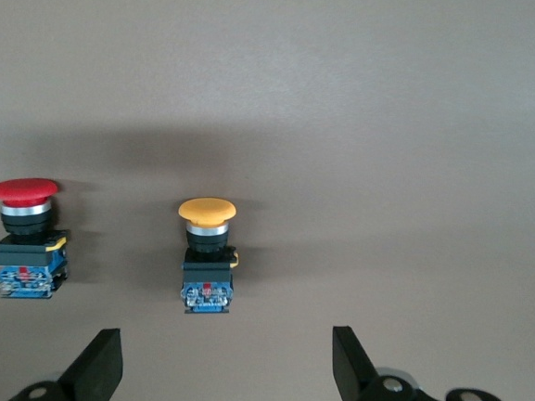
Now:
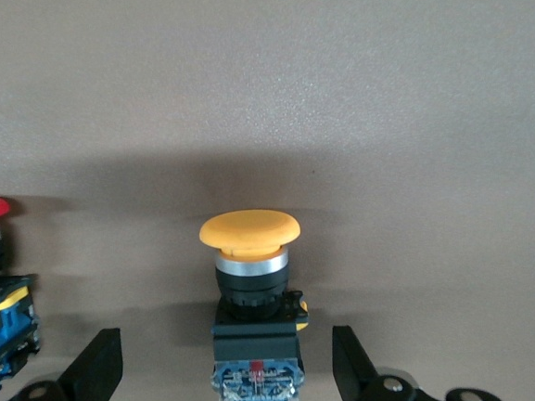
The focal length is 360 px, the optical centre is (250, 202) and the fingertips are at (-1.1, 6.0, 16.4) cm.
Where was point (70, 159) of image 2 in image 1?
[93, 151]
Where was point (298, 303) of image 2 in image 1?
[232, 253]
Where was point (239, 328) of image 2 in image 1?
[198, 265]
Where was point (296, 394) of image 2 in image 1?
[228, 303]
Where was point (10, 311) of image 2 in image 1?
[56, 251]
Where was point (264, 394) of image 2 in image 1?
[210, 302]
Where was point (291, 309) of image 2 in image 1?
[228, 256]
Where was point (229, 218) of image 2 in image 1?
[195, 202]
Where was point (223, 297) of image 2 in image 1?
[190, 247]
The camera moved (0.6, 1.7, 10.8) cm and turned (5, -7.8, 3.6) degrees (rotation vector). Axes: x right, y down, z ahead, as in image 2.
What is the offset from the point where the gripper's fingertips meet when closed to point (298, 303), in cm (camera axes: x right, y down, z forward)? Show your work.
In image 1: (232, 253)
Lens distortion: small
Without the rotation = (232, 253) rotated by (-5, 7.8, -3.6) degrees = (286, 285)
Parallax in y = 285 - 303 = -18 px
Pixels from centre = 285 - 202 = 83 px
Depth = (focal length · move down - pixels from centre · move ahead) / parallax = (360 · 1.7 - 83 · 10.8) / (-18) = (612 - 896.4) / (-18) = -284.4 / (-18) = 15.8 cm
Right of the camera = (x - centre x) · depth / focal length = (298 - 250) · 15.8 / 360 = 2.1 cm
Down from the camera = (y - centre y) · depth / focal length = (303 - 202) · 15.8 / 360 = 4.4 cm
From the fingertips = (right, down, depth) - fingertips = (2.1, 4.4, 15.8) - (-1.1, 6.0, 16.4) = (3.2, -1.6, -0.6) cm
Would the fingertips close on that exact spot? maybe
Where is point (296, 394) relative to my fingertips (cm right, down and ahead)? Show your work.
In image 1: (228, 303)
Lens distortion: small
Without the rotation = (228, 303) rotated by (-5, 7.8, -3.6) degrees = (285, 338)
Parallax in y = 338 - 394 = -56 px
Pixels from centre = 338 - 202 = 136 px
Depth = (focal length · move down - pixels from centre · move ahead) / parallax = (360 · 1.7 - 136 · 10.8) / (-56) = (612 - 1468.8) / (-56) = -856.8 / (-56) = 15.3 cm
Right of the camera = (x - centre x) · depth / focal length = (296 - 250) · 15.3 / 360 = 2.0 cm
Down from the camera = (y - centre y) · depth / focal length = (394 - 202) · 15.3 / 360 = 8.2 cm
From the fingertips = (right, down, depth) - fingertips = (2.0, 8.2, 15.3) - (-1.1, 6.0, 16.4) = (3.1, 2.2, -1.1) cm
Would the fingertips close on that exact spot? no
